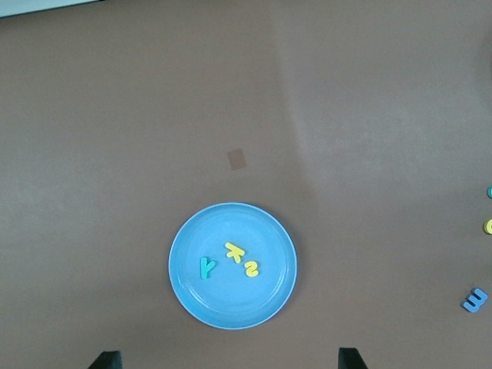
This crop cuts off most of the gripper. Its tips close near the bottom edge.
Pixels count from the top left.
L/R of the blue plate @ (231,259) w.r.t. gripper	left
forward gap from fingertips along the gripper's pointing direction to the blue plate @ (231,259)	41cm
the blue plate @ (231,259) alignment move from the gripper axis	3cm left, 4cm down
